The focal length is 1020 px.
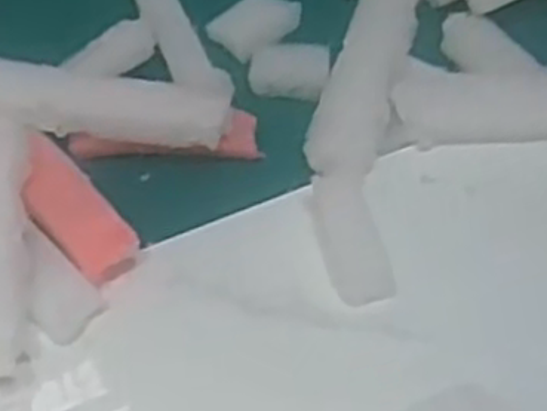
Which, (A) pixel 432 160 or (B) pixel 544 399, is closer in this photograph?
(B) pixel 544 399

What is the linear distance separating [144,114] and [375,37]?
13.0cm

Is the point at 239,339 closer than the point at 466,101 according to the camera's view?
Yes

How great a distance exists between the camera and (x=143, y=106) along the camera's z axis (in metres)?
0.52

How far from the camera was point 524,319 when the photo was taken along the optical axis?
451mm

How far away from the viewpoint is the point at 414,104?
0.52 m

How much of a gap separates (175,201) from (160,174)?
0.078 ft

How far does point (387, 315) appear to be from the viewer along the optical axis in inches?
17.82

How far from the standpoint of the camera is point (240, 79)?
0.56 m

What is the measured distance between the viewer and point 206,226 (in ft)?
1.61

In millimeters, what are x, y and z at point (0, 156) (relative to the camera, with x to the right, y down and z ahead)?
(-121, -22, 456)

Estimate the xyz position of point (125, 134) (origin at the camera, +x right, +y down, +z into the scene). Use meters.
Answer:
(-0.074, -0.036, 0.512)

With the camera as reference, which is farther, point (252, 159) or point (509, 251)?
point (252, 159)

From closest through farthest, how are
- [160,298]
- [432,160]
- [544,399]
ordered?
[544,399], [160,298], [432,160]

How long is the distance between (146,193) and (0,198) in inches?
3.31

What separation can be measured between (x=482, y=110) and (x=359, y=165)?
8.0 cm

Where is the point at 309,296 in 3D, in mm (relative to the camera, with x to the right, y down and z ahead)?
(16, 41, 463)

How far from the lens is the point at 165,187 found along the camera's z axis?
51.8cm

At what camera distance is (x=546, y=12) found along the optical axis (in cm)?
58.6

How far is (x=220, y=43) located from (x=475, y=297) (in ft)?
0.72

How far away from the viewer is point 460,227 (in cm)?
48.5

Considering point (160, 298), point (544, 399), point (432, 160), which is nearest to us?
point (544, 399)

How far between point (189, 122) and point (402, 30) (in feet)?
0.45
